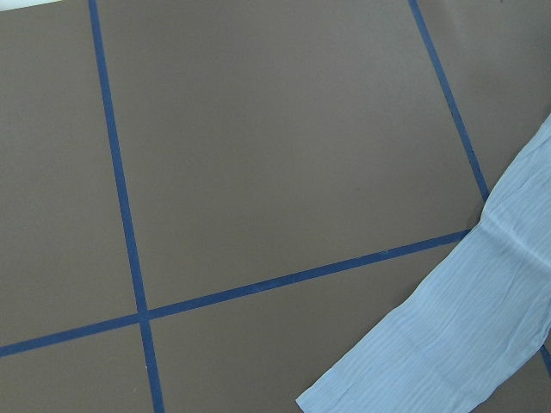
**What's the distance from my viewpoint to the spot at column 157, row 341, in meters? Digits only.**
0.410

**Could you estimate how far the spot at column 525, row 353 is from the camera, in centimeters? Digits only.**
42.1

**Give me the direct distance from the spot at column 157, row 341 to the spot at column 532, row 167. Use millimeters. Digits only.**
467

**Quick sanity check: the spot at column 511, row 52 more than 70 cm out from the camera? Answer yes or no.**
no

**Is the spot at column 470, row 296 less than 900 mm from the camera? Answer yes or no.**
yes

